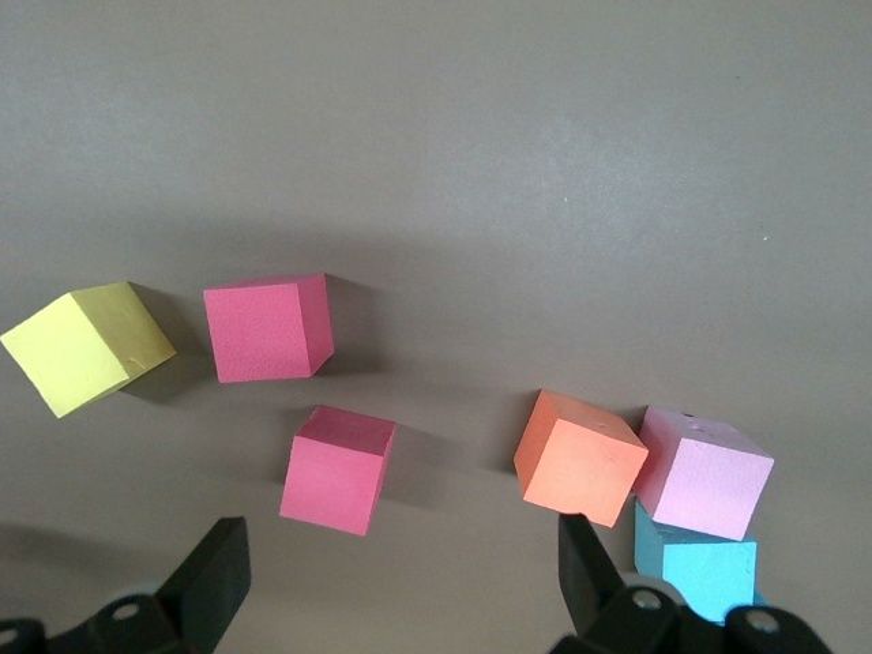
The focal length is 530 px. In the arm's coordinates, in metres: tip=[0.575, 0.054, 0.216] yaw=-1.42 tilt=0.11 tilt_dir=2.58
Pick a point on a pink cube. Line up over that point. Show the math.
Pink cube: pixel (270, 333)
Spot straight below the gripper: (442, 352)
Offset right in the image ≈ -0.101 m
Offset up in the image ≈ 0.026 m
Image right, in the arm's axes = (cos(yaw), sin(yaw)) = (cos(-1.42), sin(-1.42)) = (0.150, -0.989)
Image up, in the arm's axes = (-sin(yaw), cos(yaw)) = (0.989, 0.150)
Move = offset right × image right + offset up × image up = -0.101 × (0.150, -0.989) + 0.026 × (0.989, 0.150) = (0.011, 0.104) m
Goal = tip + move = (0.575, 0.054) + (0.011, 0.104) = (0.586, 0.158) m
Length of the move = √(0.011² + 0.104²) = 0.105 m
Lined up before moving (within 0.02 m)? 0.105 ≥ 0.02, so no
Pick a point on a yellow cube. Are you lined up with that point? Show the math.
Yellow cube: pixel (96, 339)
Spot straight below the gripper: (442, 352)
Offset right in the image ≈ -0.215 m
Offset up in the image ≈ 0.022 m
Image right, in the arm's axes = (cos(yaw), sin(yaw)) = (cos(-1.42), sin(-1.42)) = (0.150, -0.989)
Image up, in the arm's axes = (-sin(yaw), cos(yaw)) = (0.989, 0.150)
Move = offset right × image right + offset up × image up = -0.215 × (0.150, -0.989) + 0.022 × (0.989, 0.150) = (-0.010, 0.216) m
Goal = tip + move = (0.575, 0.054) + (-0.010, 0.216) = (0.565, 0.270) m
Length of the move = √((-0.010)² + 0.216²) = 0.216 m
Lined up (within 0.02 m)? 0.216 ≥ 0.02, so no
